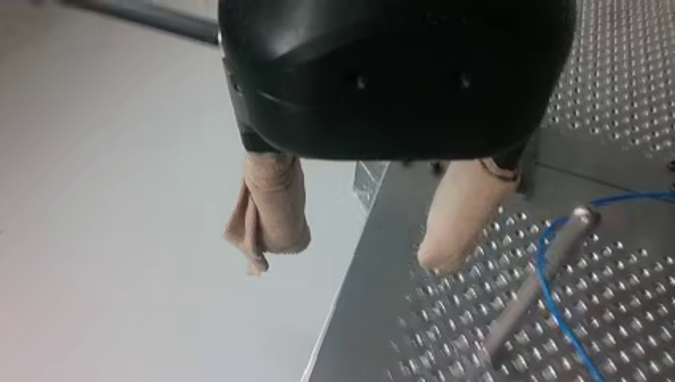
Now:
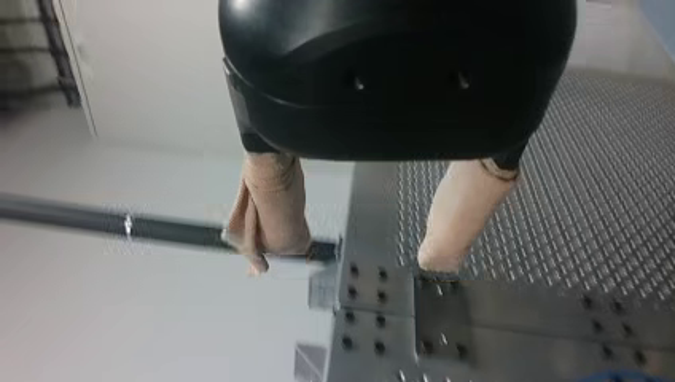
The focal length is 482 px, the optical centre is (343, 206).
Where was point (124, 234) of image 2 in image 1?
[216, 47]
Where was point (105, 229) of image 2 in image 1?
[200, 41]
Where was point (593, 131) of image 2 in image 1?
out of view
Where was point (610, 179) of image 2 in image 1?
out of view
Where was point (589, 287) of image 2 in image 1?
out of view
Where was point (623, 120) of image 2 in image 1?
out of view
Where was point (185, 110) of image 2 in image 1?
out of view
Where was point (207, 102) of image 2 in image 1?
out of view
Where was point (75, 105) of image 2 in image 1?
out of view
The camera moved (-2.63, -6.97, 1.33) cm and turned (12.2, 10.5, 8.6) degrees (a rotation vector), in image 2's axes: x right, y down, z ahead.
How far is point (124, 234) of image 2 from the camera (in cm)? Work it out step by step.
Match in image 1: (216, 47)
Lens distortion: small
Without the rotation = (216, 47) rotated by (-12.2, -10.5, -8.6) degrees = (108, 175)
Shift in y = 175 - 234 = -59 px
Pixels from centre = 175 - 206 = -31 px
Depth = (focal length × move down - pixels from centre × move ahead) / shift = (482 × (-6.97) - (-31) × 1.33) / (-59) = (-3359.54 - (-41.23)) / (-59) = -3318.31 / (-59) = 56.2 cm
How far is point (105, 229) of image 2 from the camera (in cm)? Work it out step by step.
Match in image 1: (200, 41)
Lens distortion: small
Without the rotation = (200, 41) rotated by (-12.2, -10.5, -8.6) degrees = (90, 171)
Shift in y = 171 - 229 = -58 px
Pixels from centre = 171 - 206 = -35 px
Depth = (focal length × move down - pixels from centre × move ahead) / shift = (482 × (-6.97) - (-35) × 1.33) / (-58) = (-3359.54 - (-46.55)) / (-58) = -3312.99 / (-58) = 57.1 cm
